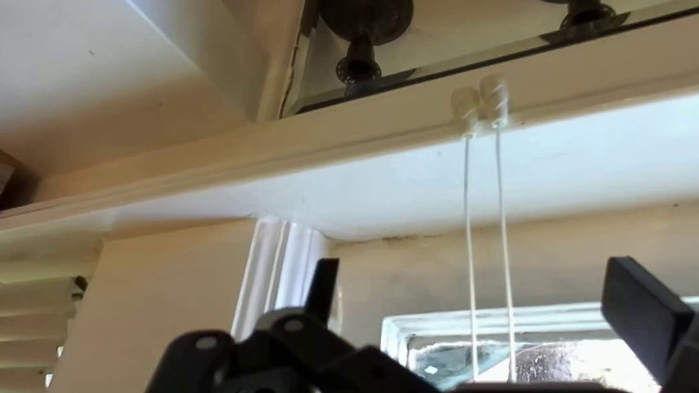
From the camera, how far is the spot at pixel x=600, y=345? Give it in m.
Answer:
The spot at pixel x=600, y=345 sits about 0.245 m away.
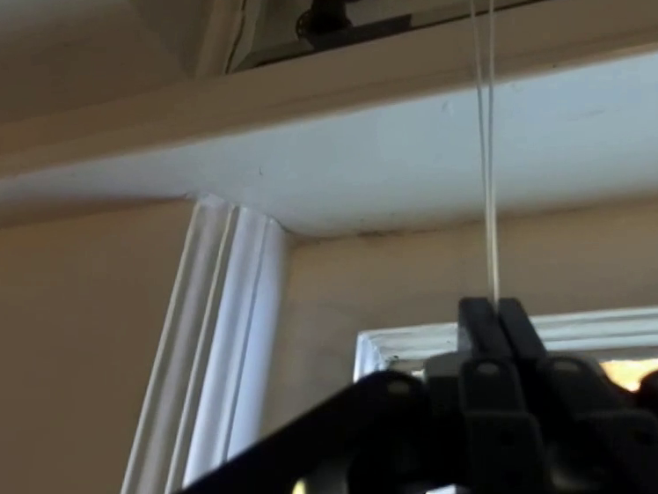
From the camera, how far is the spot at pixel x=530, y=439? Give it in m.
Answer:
The spot at pixel x=530, y=439 sits about 0.095 m away.
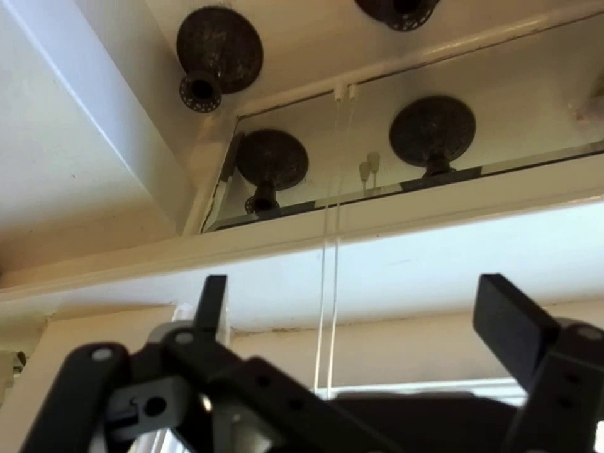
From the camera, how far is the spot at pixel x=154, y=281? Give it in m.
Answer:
The spot at pixel x=154, y=281 sits about 0.322 m away.
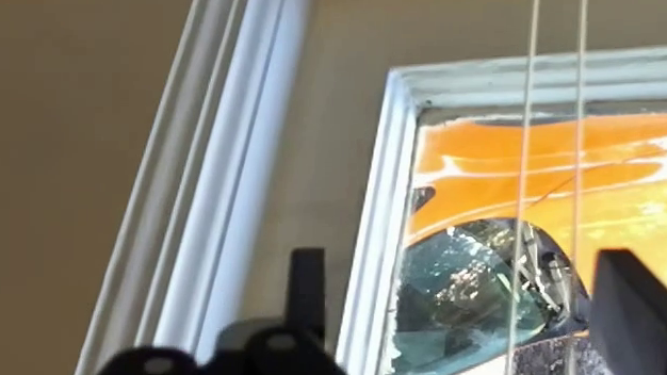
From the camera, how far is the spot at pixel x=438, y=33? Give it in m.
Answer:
The spot at pixel x=438, y=33 sits about 0.307 m away.
